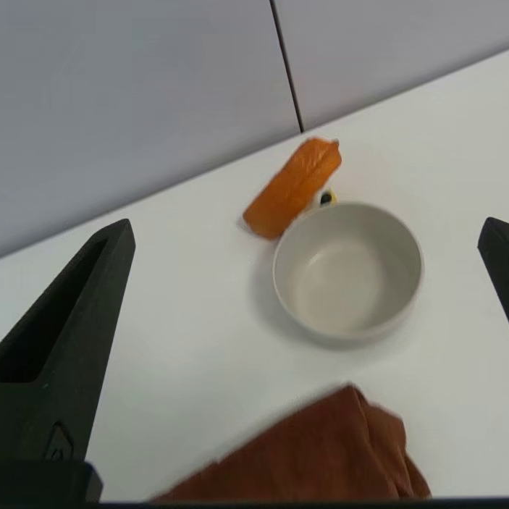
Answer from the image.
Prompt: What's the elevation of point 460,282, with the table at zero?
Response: 0.0 cm

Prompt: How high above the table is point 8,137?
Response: 12.7 cm

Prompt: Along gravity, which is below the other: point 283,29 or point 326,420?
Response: Point 326,420

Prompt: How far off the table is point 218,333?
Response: 0.0 cm

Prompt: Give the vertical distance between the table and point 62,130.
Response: 11.2 cm

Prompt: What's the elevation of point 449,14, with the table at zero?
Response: 6.8 cm

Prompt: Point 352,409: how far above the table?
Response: 4.4 cm

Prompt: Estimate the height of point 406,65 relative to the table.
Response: 3.1 cm

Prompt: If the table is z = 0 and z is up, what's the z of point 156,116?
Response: 8.8 cm

